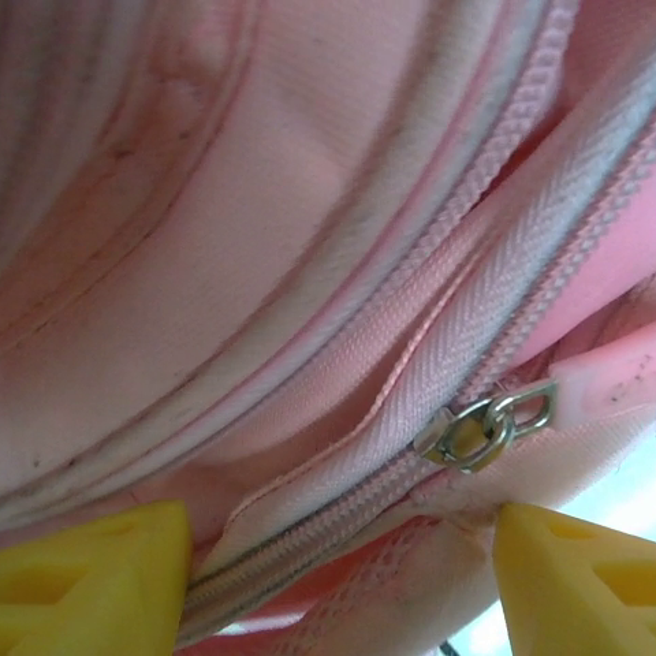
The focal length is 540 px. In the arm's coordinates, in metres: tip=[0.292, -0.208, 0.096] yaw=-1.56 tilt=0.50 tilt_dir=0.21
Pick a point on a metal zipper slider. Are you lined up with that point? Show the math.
Metal zipper slider: at (481, 428)
Spot straight below the gripper: (343, 528)
Offset right in the image ≈ 0.023 m
Offset up in the image ≈ 0.018 m
Image right, in the arm's axes = (cos(yaw), sin(yaw)) = (cos(-1.56), sin(-1.56)) = (0.011, -1.000)
Image up, in the arm's axes = (-sin(yaw), cos(yaw)) = (1.000, 0.011)
Move = offset right × image right + offset up × image up = 0.023 × (0.011, -1.000) + 0.018 × (1.000, 0.011) = (0.018, -0.023) m
New position = tip + move = (0.292, -0.208) + (0.018, -0.023) = (0.310, -0.231) m
Length of the move = √(0.018² + (-0.023)²) = 0.029 m
Lined up (within 0.02 m)? 0.029 ≥ 0.02, so no
